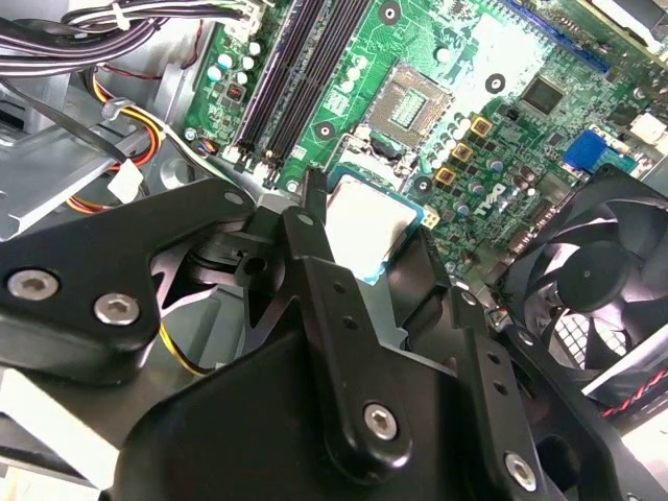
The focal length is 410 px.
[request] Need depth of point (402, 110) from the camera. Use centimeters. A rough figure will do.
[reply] It's roughly 25 centimeters from the lens.
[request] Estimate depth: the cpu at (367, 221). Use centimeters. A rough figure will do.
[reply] Its depth is about 15 centimeters.
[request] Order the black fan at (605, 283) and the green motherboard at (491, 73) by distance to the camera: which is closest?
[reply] That would be the black fan.
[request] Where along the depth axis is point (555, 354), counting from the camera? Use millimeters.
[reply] Around 200 millimeters.
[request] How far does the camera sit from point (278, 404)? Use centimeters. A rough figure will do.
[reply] I'd estimate 7 centimeters.
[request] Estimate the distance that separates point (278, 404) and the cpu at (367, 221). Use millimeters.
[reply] Around 92 millimeters.
